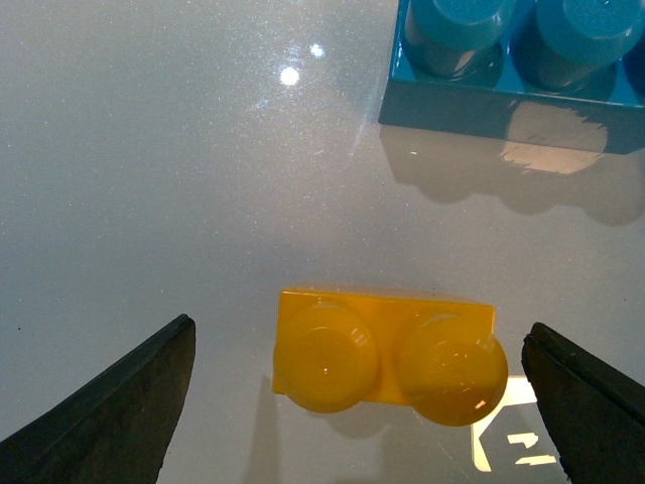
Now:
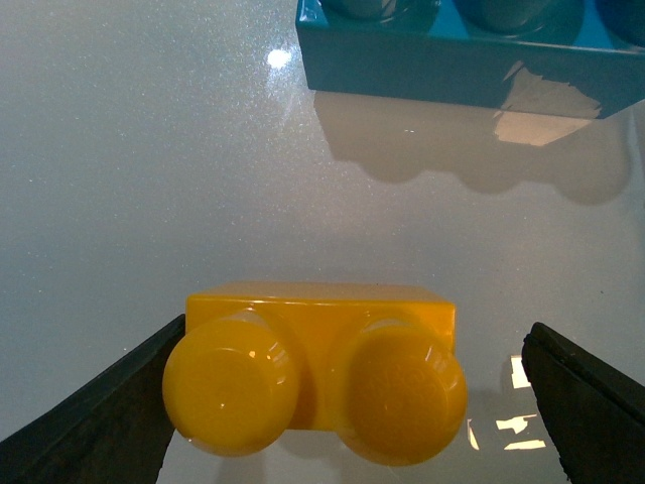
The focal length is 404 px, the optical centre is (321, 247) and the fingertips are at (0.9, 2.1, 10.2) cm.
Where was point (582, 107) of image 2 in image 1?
[608, 145]
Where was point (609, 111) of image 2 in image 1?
[631, 149]
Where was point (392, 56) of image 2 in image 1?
[459, 103]
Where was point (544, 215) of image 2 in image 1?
[574, 233]
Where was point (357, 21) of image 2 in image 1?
[437, 77]
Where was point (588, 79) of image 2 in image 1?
[617, 125]
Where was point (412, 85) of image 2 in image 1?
[470, 124]
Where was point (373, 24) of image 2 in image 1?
[449, 80]
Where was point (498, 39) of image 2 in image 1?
[547, 95]
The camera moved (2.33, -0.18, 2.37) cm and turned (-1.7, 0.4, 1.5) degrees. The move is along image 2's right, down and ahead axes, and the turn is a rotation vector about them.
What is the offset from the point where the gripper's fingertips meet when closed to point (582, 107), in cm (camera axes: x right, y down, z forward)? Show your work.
Same point in image 1: (608, 145)
Lens distortion: small, but there's too little parallax to triangulate reliably
Estimated depth ≈ 11.9 cm
Right of the camera = (x − centre x) × depth / focal length = (582 − 321) × 11.9 / 404 = 7.7 cm
Down from the camera = (y − centre y) × depth / focal length = (107 − 247) × 11.9 / 404 = -4.1 cm
Offset = (right, down, depth) − fingertips = (7.7, -4.1, 11.9) − (0.9, 2.1, 10.2) = (6.8, -6.2, 1.7) cm
Between the fingers? no
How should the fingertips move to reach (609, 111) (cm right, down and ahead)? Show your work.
Same point in image 1: (631, 149)
Lens distortion: small
Without the rotation = (631, 149) rotated by (1.7, -0.4, -1.5) degrees = (626, 129)
Parallax in y = 129 − 111 = 18 px
Pixels from centre = 129 − 247 = -118 px
Depth = (focal length × move down − pixels from centre × move ahead) / parallax = (404 × (-0.18) − (-118) × 2.37) / 18 = (-72.72 − (-279.66)) / 18 = 206.94 / 18 = 11.5 cm
Right of the camera = (x − centre x) × depth / focal length = (609 − 321) × 11.5 / 404 = 8.2 cm
Down from the camera = (y − centre y) × depth / focal length = (111 − 247) × 11.5 / 404 = -3.9 cm
Offset = (right, down, depth) − fingertips = (8.2, -3.9, 11.5) − (0.9, 2.1, 10.2) = (7.3, -6.0, 1.3) cm
Between the fingers? no
